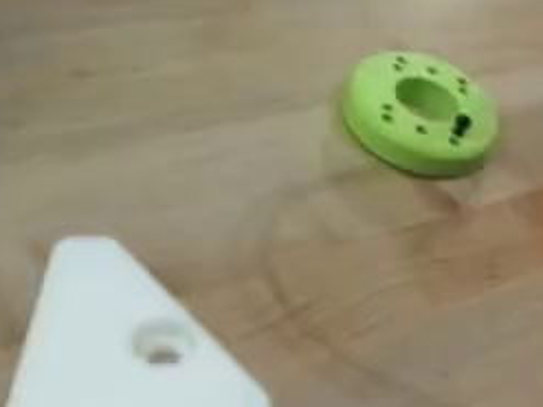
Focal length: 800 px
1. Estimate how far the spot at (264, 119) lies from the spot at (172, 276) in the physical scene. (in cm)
Around 12.0 centimeters.
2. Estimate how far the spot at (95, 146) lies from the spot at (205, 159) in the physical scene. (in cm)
Around 5.4 centimeters.
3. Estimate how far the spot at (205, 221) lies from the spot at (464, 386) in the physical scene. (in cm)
Around 13.5 centimeters.
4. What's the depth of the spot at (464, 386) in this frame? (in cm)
Around 34.6 centimeters.
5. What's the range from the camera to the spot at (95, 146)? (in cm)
Around 38.9 centimeters.
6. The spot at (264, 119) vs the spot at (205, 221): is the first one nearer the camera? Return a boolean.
False
